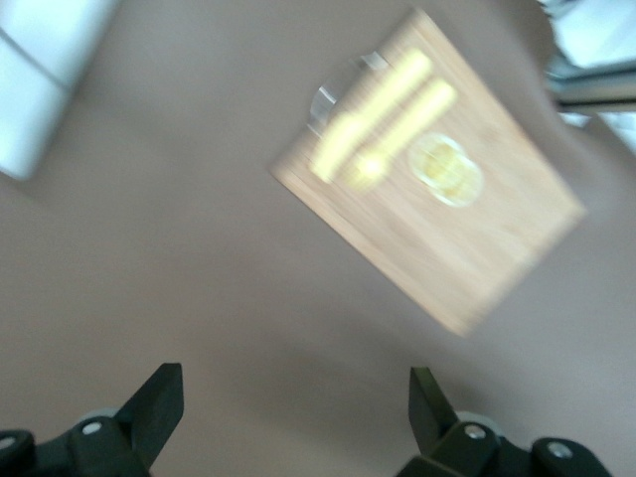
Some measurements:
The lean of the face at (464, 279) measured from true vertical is 88°.
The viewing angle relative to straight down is 19°.
